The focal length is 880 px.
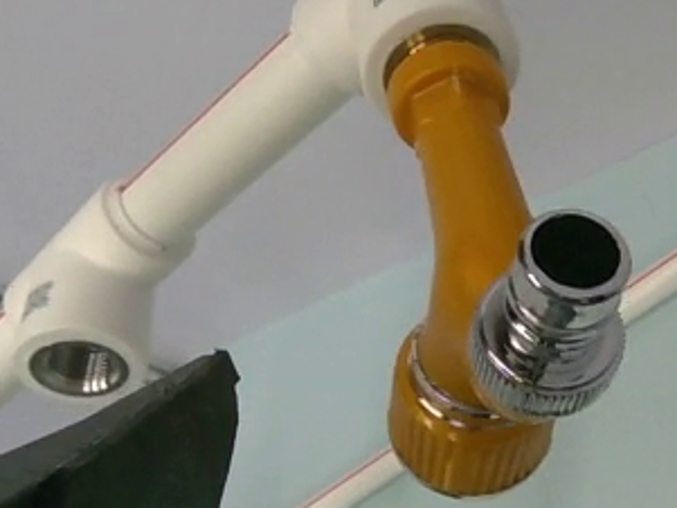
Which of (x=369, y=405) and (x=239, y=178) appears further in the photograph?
(x=369, y=405)

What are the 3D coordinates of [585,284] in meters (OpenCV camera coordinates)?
(0.032, 0.004, 0.112)

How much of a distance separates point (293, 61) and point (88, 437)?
0.149 m

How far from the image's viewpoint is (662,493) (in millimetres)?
525

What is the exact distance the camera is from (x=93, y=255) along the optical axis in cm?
29.4

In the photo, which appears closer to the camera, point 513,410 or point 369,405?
point 513,410

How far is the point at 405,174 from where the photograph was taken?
0.766 m

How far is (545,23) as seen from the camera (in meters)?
0.605

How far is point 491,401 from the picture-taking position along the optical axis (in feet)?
0.441

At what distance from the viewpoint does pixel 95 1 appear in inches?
26.27

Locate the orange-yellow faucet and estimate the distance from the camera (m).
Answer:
[450,189], 0.171 m

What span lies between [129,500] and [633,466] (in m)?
0.501

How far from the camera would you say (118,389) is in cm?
28.8

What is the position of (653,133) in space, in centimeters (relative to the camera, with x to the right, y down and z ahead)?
(24.7, -9.6, 66.7)

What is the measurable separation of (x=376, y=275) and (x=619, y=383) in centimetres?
35.1

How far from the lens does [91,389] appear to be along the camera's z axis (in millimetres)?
288

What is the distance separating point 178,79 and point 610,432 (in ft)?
1.394

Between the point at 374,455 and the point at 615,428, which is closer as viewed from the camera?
the point at 615,428
